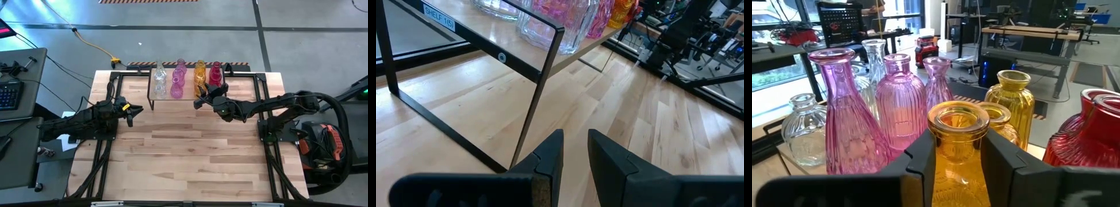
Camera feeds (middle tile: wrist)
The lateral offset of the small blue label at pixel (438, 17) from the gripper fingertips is 4.4 inches left.
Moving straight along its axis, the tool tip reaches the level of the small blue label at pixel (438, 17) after 2.7 inches.
